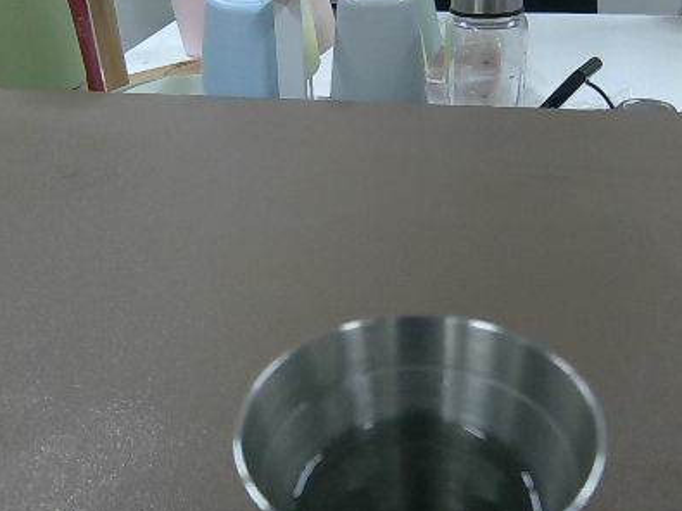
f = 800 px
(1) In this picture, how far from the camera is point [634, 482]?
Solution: Point [634, 482] sits about 24.2 cm away.
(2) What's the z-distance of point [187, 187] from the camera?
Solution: That's 44.1 cm.
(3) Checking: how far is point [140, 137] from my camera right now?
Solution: Estimated at 50.6 cm.
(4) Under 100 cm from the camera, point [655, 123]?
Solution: yes
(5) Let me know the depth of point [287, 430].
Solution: Roughly 11.5 cm from the viewpoint.
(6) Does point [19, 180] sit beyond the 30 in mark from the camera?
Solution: no
